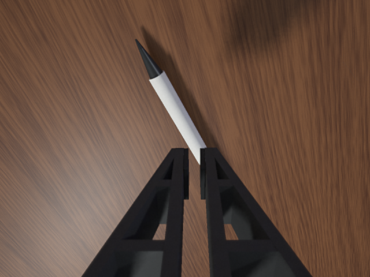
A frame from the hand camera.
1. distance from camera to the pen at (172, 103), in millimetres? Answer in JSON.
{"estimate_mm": 131}
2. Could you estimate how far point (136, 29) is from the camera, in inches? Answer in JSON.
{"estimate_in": 4.8}
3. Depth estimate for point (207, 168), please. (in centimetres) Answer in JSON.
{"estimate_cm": 9.6}
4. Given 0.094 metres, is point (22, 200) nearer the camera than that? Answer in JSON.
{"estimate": false}
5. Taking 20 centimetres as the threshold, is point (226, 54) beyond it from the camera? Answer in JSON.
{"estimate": false}
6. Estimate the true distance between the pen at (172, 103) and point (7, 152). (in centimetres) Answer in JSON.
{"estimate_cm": 10.4}
